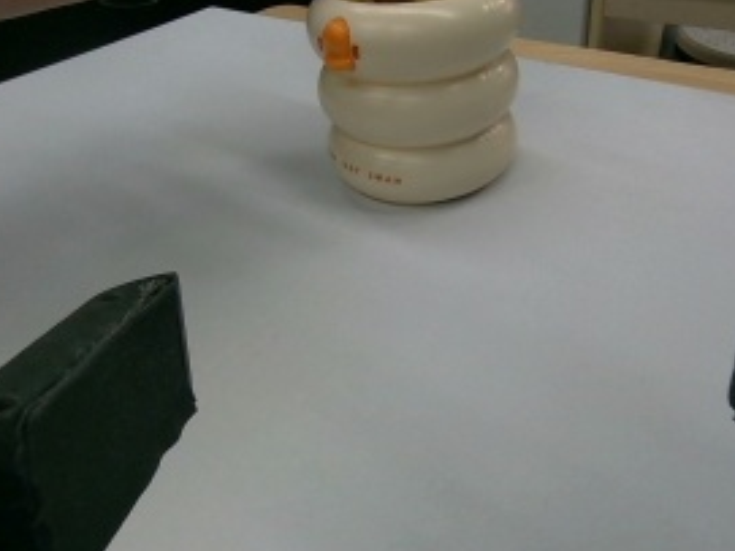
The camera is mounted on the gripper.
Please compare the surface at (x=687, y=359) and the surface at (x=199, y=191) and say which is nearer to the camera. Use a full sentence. Looking at the surface at (x=687, y=359) and the surface at (x=199, y=191), what sits nearer the lens is the surface at (x=687, y=359).
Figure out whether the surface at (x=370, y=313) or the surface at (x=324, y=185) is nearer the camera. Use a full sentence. Between the surface at (x=324, y=185) and the surface at (x=370, y=313), the one that comes first in depth is the surface at (x=370, y=313).
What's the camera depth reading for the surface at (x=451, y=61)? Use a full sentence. The camera is separated from the surface at (x=451, y=61) by 25.6 centimetres.
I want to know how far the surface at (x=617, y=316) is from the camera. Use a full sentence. The image puts the surface at (x=617, y=316) at a depth of 22.8 centimetres.
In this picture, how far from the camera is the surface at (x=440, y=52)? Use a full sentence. The estimated depth of the surface at (x=440, y=52) from the camera is 25.1 centimetres.
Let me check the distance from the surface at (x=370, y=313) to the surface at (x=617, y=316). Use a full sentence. Taking depth into account, the surface at (x=370, y=313) and the surface at (x=617, y=316) are 10.0 centimetres apart.
